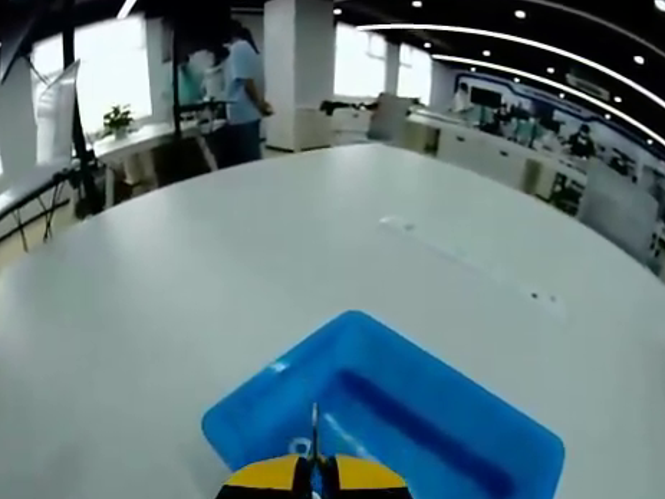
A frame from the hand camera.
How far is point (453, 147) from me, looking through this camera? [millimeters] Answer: roughly 2286 millimeters
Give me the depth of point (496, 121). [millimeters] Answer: roughly 3999 millimeters
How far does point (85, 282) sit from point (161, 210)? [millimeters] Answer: roughly 216 millimeters
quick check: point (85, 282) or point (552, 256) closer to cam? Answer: point (85, 282)
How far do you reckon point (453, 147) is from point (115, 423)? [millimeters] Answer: roughly 2618 millimeters
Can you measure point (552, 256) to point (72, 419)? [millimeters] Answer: roughly 656 millimeters
